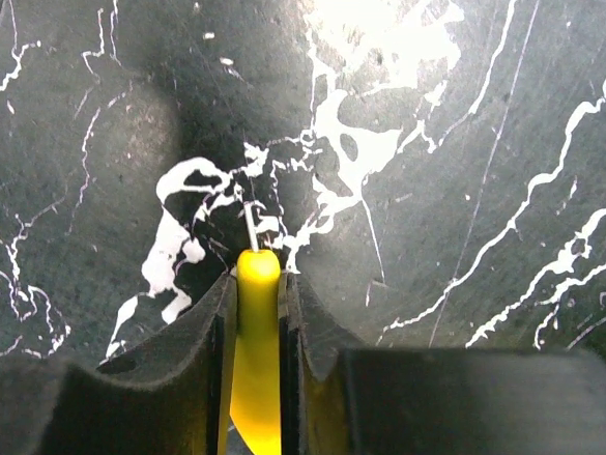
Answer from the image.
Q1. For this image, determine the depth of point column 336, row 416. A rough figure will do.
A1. 0.04 metres

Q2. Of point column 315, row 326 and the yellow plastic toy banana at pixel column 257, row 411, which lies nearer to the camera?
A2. point column 315, row 326

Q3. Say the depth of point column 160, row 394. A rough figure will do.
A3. 0.05 metres

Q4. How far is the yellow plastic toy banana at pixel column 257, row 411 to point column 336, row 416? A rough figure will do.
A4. 0.11 metres

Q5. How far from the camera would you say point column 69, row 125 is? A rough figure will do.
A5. 0.12 metres

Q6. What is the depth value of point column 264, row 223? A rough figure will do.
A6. 0.14 metres

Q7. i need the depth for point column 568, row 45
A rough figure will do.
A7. 0.13 metres

